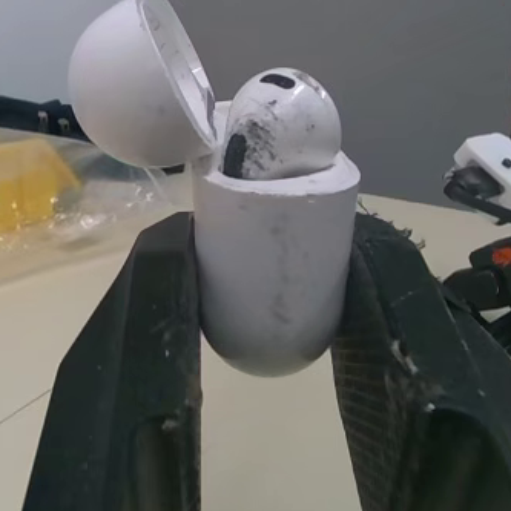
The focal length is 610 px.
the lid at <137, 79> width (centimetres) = 1.7
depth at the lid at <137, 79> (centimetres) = 7.0
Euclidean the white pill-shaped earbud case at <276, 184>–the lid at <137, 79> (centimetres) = 2.0
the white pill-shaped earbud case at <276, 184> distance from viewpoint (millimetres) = 70
